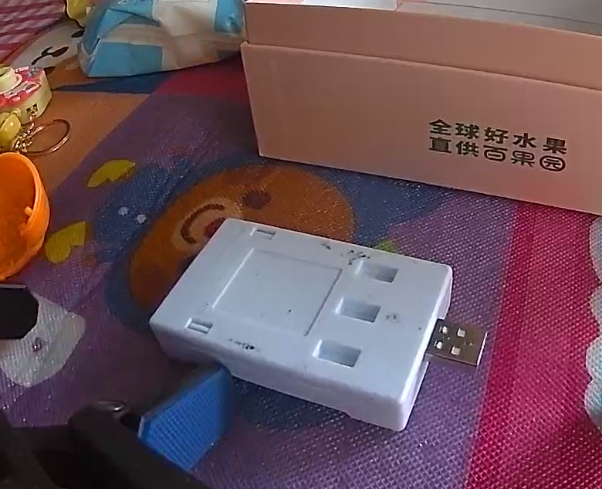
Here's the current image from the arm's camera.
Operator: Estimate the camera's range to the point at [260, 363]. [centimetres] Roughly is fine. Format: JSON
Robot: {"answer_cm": 15}
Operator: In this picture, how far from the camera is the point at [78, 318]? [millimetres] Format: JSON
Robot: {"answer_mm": 193}
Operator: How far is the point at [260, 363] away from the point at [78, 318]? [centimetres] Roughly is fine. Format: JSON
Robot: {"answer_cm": 8}
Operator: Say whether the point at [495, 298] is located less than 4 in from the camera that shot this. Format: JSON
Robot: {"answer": false}
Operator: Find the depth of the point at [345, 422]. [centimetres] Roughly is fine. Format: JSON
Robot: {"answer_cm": 15}
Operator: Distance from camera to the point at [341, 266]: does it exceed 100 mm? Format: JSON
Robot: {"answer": true}
